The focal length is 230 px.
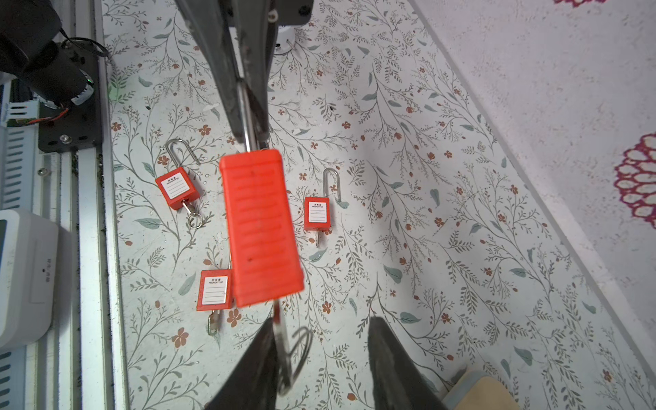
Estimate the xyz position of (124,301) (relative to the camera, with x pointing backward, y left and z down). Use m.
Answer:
(-0.284, 0.250, 0.120)

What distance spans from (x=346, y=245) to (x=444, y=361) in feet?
0.665

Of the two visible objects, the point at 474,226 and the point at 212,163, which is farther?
the point at 474,226

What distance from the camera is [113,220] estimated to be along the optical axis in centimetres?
31.4

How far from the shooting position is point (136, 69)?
0.403 meters

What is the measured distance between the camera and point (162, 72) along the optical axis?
41.0 cm

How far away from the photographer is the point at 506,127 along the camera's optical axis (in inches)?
20.67

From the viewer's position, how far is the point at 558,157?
1.495 ft

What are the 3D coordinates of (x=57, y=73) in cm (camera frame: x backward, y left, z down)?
(-31.0, 36.3, -15.7)

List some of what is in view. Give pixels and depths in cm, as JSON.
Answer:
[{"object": "key", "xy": [280, 333], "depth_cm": 9.2}]

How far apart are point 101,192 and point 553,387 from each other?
710 mm

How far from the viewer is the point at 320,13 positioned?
1.783 feet

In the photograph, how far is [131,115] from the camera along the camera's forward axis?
0.372 m

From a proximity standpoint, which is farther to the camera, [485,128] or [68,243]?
[485,128]

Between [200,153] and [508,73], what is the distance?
0.639m

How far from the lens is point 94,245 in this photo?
29.9 cm

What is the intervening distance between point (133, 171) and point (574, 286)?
2.468 ft

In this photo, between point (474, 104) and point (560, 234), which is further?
point (474, 104)
